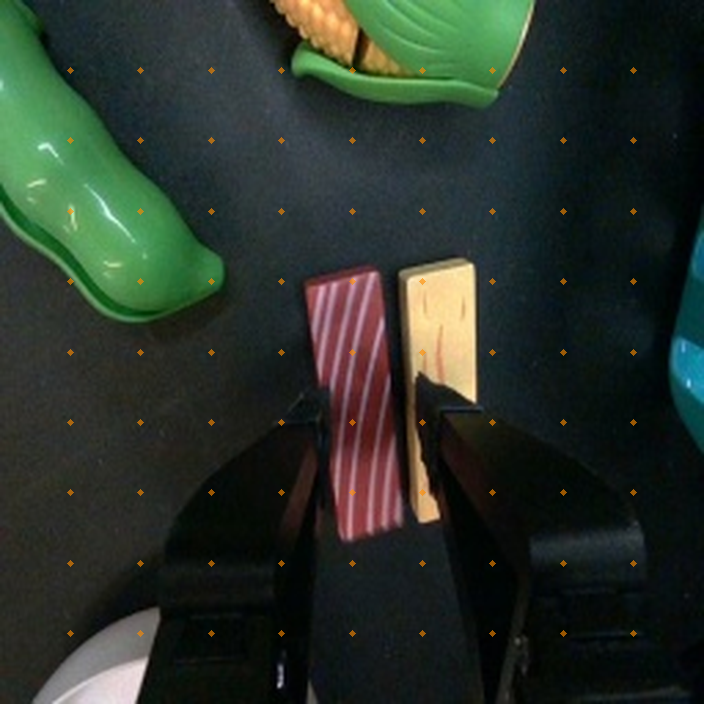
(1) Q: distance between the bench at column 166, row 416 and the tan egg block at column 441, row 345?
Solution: 0.09 m.
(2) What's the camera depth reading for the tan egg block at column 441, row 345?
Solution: 0.15 m.
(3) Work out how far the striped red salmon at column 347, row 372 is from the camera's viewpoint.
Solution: 0.14 m.
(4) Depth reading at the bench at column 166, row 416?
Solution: 0.14 m.
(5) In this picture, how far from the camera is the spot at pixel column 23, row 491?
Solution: 0.14 m.
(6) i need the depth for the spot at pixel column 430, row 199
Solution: 0.15 m.
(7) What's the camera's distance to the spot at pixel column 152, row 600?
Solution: 0.16 m.
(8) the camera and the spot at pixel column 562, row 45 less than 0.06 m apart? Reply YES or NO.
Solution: NO.
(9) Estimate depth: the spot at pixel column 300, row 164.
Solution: 0.13 m.
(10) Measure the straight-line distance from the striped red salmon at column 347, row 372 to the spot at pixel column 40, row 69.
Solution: 0.10 m.
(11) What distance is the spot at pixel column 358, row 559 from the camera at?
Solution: 0.17 m.
